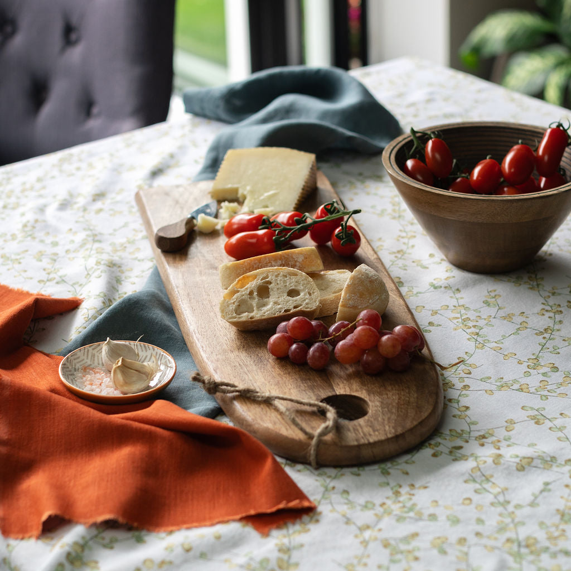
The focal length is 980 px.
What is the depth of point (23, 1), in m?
1.545
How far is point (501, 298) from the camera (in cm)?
96.8
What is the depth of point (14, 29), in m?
1.569
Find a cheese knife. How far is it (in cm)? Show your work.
Position in the image: (182, 229)
Endpoints: (157, 247), (216, 202)
Apparent size = √((216 − 157)² + (247 − 202)²) = 74 px
Real size ≈ 7.9 cm
Depth = focal length × real size ÷ apparent size = 980 × 7.9 ÷ 74 = 104.6 cm
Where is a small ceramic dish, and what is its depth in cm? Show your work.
Position in the image: (96, 362)
Endpoints: (59, 373), (175, 371)
Apparent size = √((175 − 59)² + (373 − 371)²) = 116 px
Real size ≈ 10.2 cm
Depth = focal length × real size ÷ apparent size = 980 × 10.2 ÷ 116 = 86.2 cm
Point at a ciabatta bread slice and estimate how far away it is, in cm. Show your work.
Position in the image: (270, 261)
Endpoints: (218, 272), (319, 256)
Apparent size = √((319 − 218)² + (272 − 256)²) = 102 px
Real size ≈ 9.9 cm
Depth = focal length × real size ÷ apparent size = 980 × 9.9 ÷ 102 = 95.1 cm
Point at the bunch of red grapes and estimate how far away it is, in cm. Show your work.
Position in the image: (347, 342)
Endpoints: (269, 340), (423, 346)
Apparent size = √((423 − 269)² + (346 − 340)²) = 154 px
Real size ≈ 13.2 cm
Depth = focal length × real size ÷ apparent size = 980 × 13.2 ÷ 154 = 84.0 cm
